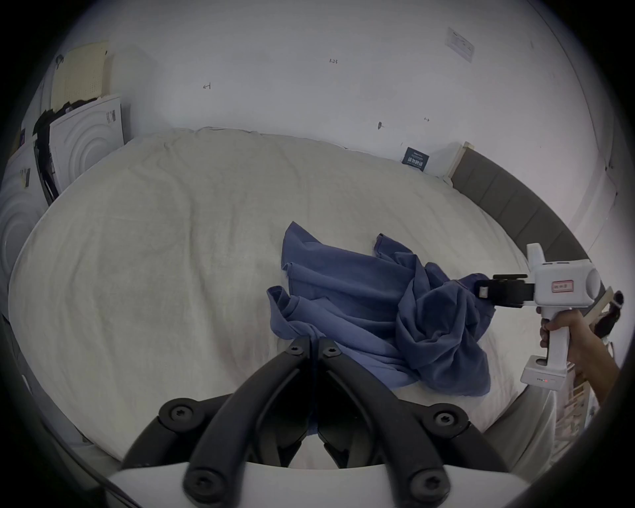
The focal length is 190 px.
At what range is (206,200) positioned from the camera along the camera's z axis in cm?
31.6

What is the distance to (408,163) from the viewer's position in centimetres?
102.4

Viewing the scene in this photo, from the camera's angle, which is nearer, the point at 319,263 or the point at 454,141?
the point at 319,263

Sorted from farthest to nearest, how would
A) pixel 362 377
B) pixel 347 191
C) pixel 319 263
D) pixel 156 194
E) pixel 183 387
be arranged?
1. pixel 347 191
2. pixel 156 194
3. pixel 319 263
4. pixel 183 387
5. pixel 362 377

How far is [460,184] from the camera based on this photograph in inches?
35.12

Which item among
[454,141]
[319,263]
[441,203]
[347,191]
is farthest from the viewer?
[454,141]

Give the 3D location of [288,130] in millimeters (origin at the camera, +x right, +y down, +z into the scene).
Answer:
(-160, -677, 872)

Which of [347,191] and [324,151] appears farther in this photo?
[324,151]

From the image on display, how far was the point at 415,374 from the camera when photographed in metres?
0.17

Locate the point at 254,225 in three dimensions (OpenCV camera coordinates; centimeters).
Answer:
(-10.6, -5.1, 30.3)

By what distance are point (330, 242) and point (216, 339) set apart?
0.743 feet

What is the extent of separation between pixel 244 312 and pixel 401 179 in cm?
74.3

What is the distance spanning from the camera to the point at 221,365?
15.5 cm

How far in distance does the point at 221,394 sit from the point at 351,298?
18.9 cm

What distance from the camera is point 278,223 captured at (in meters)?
0.32

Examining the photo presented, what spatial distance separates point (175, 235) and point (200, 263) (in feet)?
0.27

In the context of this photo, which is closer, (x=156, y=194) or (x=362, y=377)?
(x=362, y=377)

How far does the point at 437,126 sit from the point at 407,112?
0.23 meters

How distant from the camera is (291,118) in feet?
2.70

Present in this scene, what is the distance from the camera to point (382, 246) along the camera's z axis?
32.3 centimetres

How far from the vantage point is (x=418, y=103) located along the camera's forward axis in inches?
29.20

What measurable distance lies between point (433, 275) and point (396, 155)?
99.9 cm

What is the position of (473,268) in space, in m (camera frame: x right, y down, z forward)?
(0.407, 0.034, 0.383)
